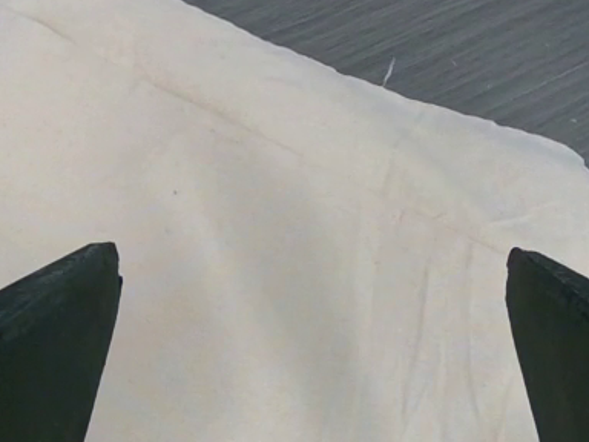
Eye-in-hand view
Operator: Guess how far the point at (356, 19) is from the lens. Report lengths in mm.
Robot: 387
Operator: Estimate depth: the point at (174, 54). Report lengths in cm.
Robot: 29.1
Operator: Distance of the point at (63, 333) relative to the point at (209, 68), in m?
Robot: 0.191
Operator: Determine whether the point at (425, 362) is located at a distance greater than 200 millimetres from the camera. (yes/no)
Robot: Yes.
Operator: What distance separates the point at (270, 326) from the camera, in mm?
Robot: 276
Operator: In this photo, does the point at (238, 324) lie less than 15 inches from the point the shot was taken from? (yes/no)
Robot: Yes.
